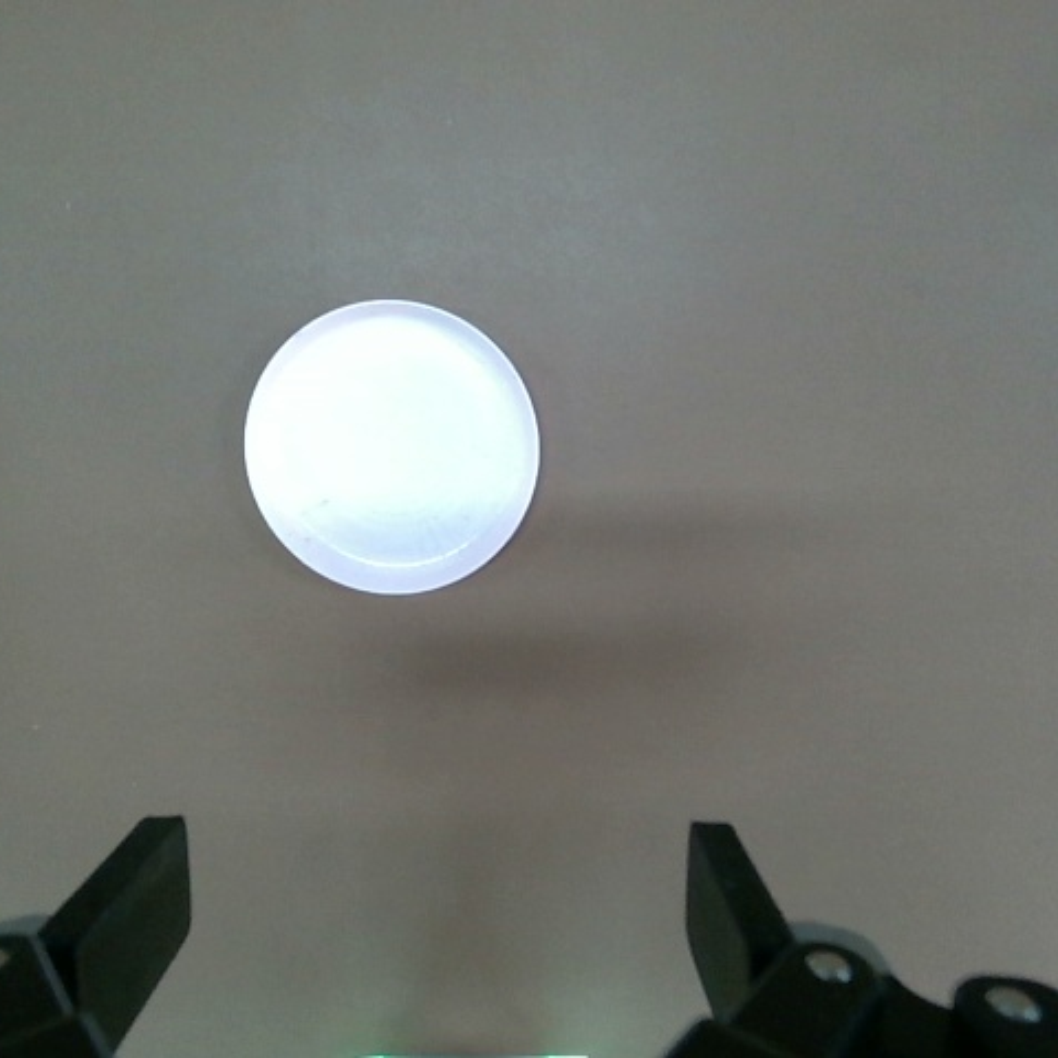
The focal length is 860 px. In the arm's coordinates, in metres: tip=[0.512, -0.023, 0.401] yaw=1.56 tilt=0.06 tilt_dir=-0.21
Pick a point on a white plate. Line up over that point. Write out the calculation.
White plate: pixel (391, 417)
Going straight down, the gripper lands at: (485, 518)
Offset right in the image ≈ -0.060 m
Offset up in the image ≈ 0.064 m
Image right, in the arm's axes = (cos(yaw), sin(yaw)) = (cos(1.56), sin(1.56)) = (0.011, 1.000)
Image up, in the arm's axes = (-sin(yaw), cos(yaw)) = (-1.000, 0.011)
Move = offset right × image right + offset up × image up = -0.060 × (0.011, 1.000) + 0.064 × (-1.000, 0.011) = (-0.065, -0.059) m
Target = tip + move = (0.512, -0.023) + (-0.065, -0.059) = (0.447, -0.082) m
Distance to move = √((-0.065)² + (-0.059)²) = 0.088 m
Lined up before moving (within 0.02 m)? 0.088 ≥ 0.02, so no
